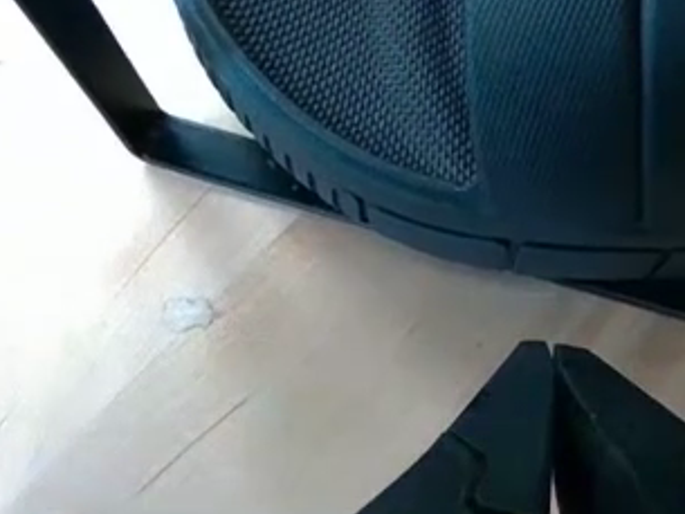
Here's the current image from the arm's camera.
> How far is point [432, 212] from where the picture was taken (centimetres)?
Estimated at 11.5 cm.
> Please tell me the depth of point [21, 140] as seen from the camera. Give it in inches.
About 6.4 in.
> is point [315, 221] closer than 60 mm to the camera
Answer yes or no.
no
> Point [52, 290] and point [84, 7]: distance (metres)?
I get 0.052 m.
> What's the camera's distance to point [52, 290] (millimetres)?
It's 149 mm away.
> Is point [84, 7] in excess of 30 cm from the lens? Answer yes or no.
no
